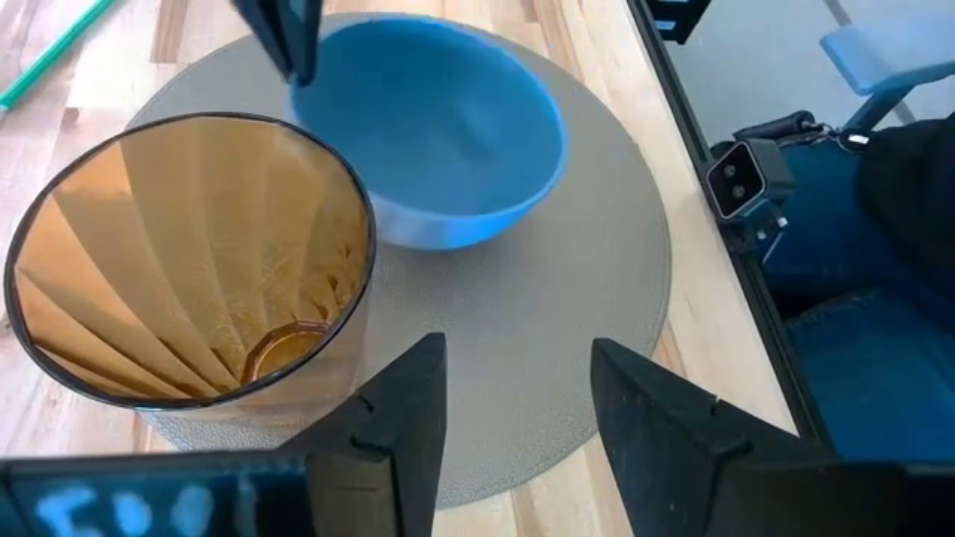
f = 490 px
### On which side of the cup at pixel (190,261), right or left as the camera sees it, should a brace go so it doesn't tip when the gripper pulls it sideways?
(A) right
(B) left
A

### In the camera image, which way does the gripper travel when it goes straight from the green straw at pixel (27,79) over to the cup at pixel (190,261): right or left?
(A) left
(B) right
B

